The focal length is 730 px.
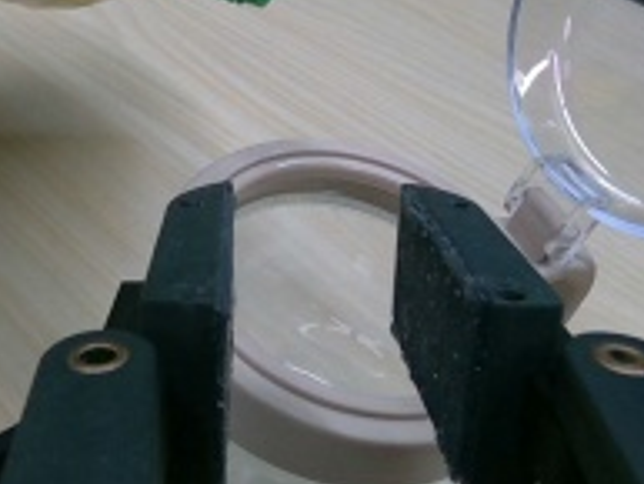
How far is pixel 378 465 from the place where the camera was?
4.69 inches

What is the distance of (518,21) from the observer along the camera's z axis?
0.166m

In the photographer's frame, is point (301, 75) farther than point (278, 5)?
No

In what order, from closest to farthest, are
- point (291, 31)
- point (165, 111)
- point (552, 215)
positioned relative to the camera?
point (552, 215) < point (165, 111) < point (291, 31)

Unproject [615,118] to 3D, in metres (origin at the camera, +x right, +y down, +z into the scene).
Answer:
(0.063, -0.027, 0.163)

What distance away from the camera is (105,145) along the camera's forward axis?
29.2cm

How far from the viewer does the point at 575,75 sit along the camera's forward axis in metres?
0.169

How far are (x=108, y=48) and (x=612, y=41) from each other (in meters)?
0.248

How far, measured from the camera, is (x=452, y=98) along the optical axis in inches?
15.09

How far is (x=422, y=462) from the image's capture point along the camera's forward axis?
0.115m

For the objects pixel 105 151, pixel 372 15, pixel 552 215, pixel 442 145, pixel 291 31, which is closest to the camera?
pixel 552 215

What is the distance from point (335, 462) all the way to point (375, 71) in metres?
0.292

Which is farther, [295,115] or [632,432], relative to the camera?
[295,115]

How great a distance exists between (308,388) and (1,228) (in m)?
0.175

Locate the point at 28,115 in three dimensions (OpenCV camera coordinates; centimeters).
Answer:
(-12.4, -5.3, 29.3)

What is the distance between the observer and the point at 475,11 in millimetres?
466

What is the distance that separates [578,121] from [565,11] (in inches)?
1.00

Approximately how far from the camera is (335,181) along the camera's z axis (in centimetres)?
17.3

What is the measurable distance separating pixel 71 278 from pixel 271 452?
0.141m

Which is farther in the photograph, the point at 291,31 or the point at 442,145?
the point at 291,31

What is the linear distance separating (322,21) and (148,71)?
11.9 centimetres

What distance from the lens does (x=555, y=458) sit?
3.04 inches

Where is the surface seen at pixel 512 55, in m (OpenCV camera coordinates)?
(0.042, -0.042, 0.165)
